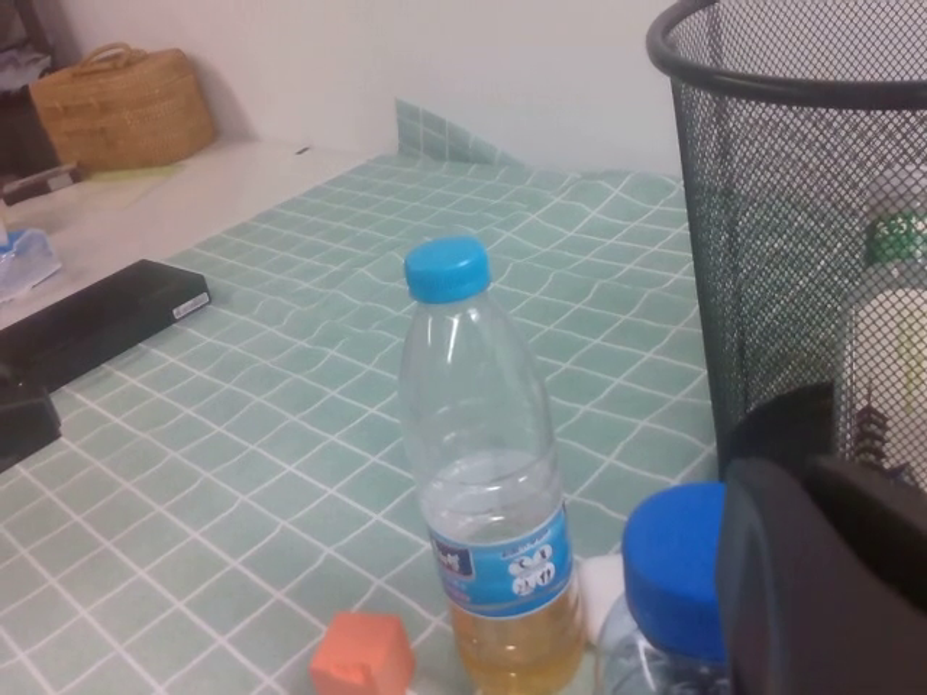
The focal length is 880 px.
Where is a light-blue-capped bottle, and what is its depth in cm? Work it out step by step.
Position in the image: (488, 479)
Edges: (420, 480), (555, 456)
Apparent size = √((555 - 420)² + (480 - 456)²) = 137 px
Physical size ≈ 5.9 cm
Distance from the camera = focal length · physical size / apparent size = 880 · 5.9 / 137 = 37.9 cm
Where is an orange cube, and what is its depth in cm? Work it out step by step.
Position in the image: (364, 656)
Edges: (315, 653), (412, 653)
Apparent size = 412 - 315 = 97 px
Physical size ≈ 5.0 cm
Distance from the camera = focal length · physical size / apparent size = 880 · 5.0 / 97 = 45.4 cm
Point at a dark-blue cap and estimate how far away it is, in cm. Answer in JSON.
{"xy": [674, 575], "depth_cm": 20.8}
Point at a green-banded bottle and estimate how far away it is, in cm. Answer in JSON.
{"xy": [891, 326], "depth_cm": 35.2}
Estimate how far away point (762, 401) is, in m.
0.445
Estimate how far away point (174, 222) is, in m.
1.157
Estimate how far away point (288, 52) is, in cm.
121.4
